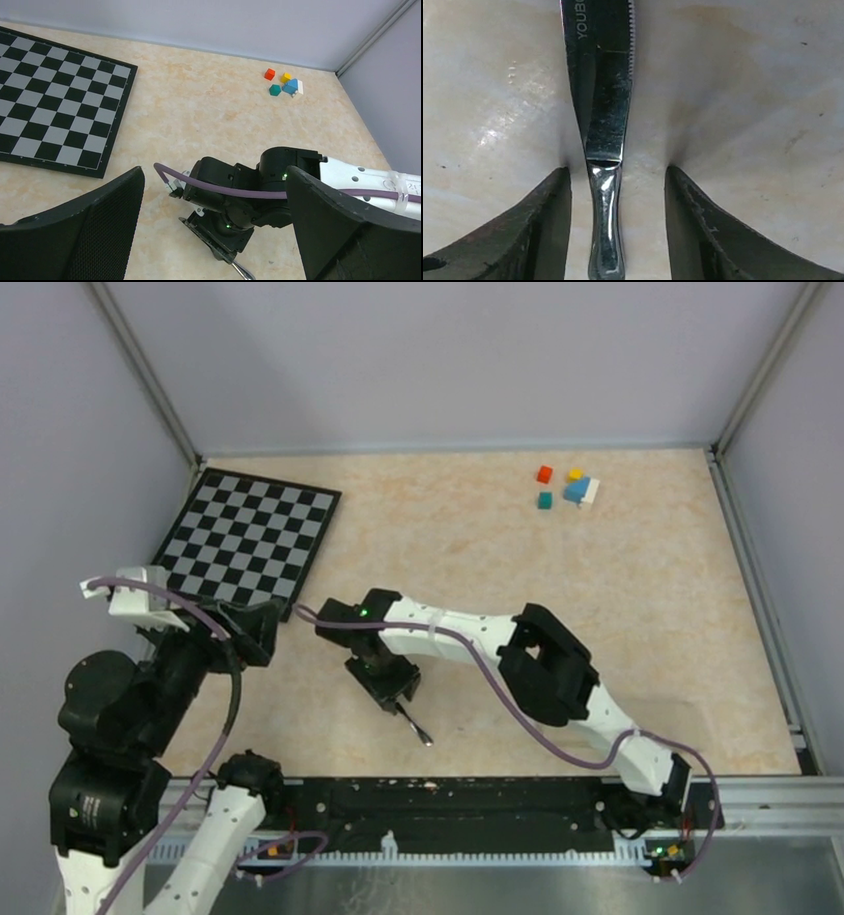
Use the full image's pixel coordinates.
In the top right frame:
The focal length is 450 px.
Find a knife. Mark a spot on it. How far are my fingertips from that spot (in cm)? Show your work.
Where the fingertips would meet: at (617, 171), depth ~ 14.9 cm
Knife: at (597, 45), depth ~ 10.5 cm
Ahead = object depth - fingertip depth = 10.5 - 14.9 = -4.4 cm
Right of the fingertips ~ -0.4 cm
Down from the fingertips ~ -3.6 cm
Straight-line distance = sqrt(ahead**2 + right**2 + down**2) = sqrt((-4.4)**2 + (-0.4)**2 + (-3.6)**2) = 5.7 cm
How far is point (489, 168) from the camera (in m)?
0.149
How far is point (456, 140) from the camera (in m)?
0.139
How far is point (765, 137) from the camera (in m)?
0.132
